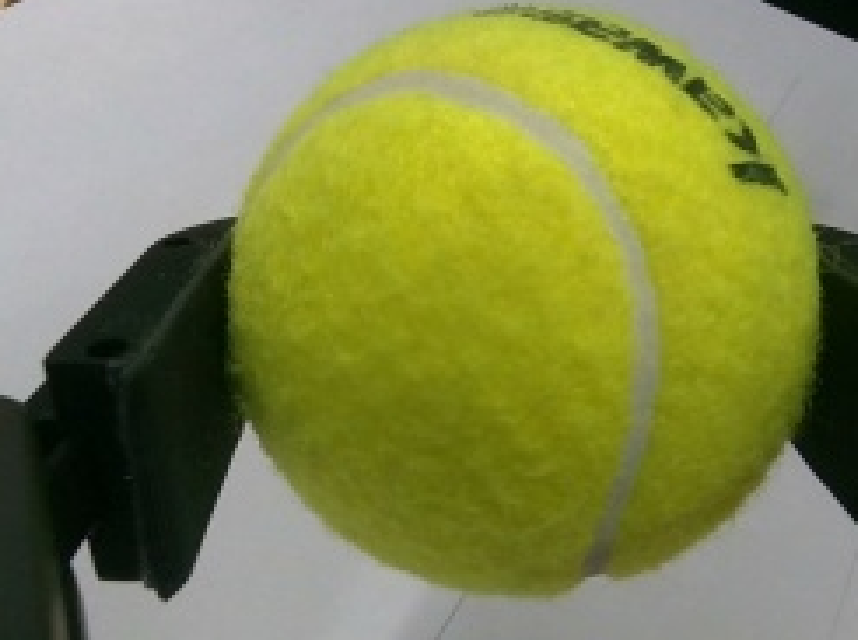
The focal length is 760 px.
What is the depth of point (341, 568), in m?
0.20
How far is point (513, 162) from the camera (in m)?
0.07
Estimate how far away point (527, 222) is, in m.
0.07
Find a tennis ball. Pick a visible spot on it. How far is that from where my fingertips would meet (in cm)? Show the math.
Where the fingertips would meet: pixel (492, 303), depth: about 10.8 cm
Tennis ball: pixel (523, 292), depth: about 7.2 cm
Forward = object depth - fingertip depth = 7.2 - 10.8 = -3.6 cm
Right of the fingertips: about 0.1 cm
Down from the fingertips: about 0.0 cm
Total distance = sqrt(forward^2 + right^2 + down^2) = sqrt((-3.6)^2 + 0.1^2 + 0.0^2) = 3.6 cm
